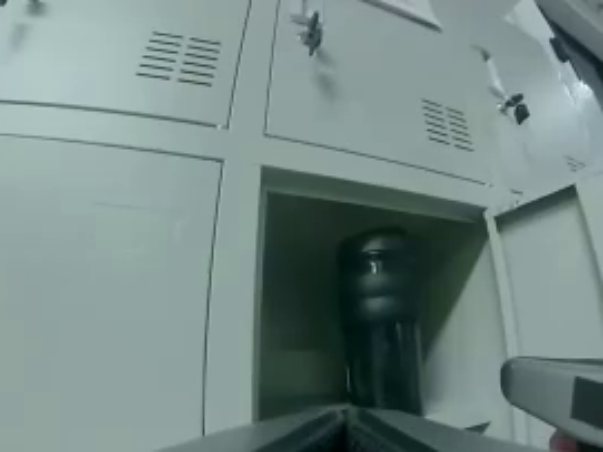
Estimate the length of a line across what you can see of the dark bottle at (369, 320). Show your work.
Real size: about 7.5 cm
Endpoints: (342, 321), (417, 320)
Apparent size = sqrt((417 - 342)^2 + (321 - 320)^2) = 75 px
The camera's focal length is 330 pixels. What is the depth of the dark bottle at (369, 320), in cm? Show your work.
Depth = focal length * real size / apparent size = 330 * 7.5 / 75 = 33.0 cm
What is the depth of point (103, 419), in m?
0.166
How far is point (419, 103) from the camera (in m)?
0.368
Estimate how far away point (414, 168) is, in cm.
32.9
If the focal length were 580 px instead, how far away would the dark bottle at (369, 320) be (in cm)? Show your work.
Depth = focal length * real size / apparent size = 580 * 7.5 / 75 = 58.0 cm
